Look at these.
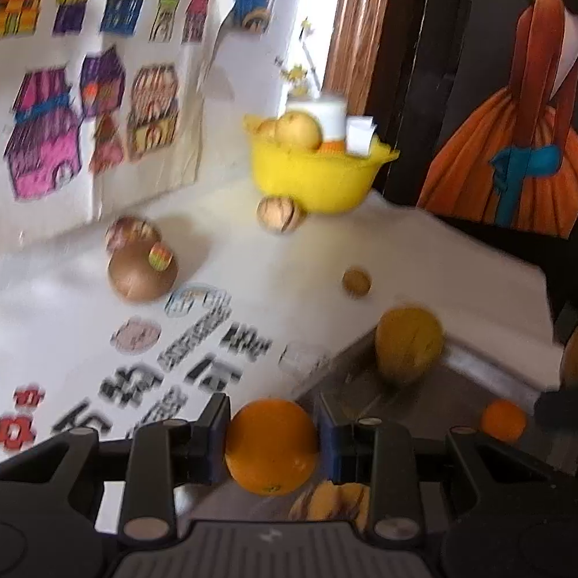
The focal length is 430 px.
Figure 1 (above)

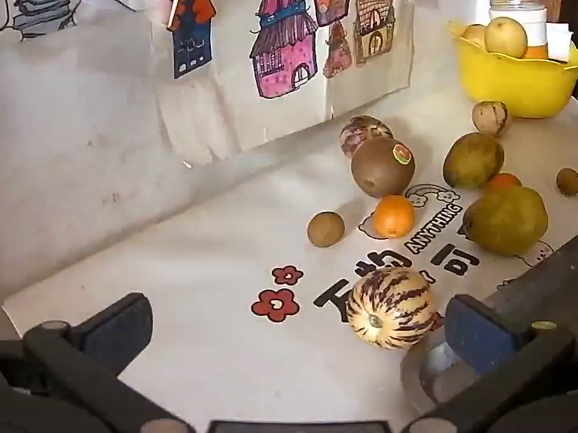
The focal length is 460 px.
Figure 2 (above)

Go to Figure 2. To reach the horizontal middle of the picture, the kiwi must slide left.
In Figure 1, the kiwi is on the left.
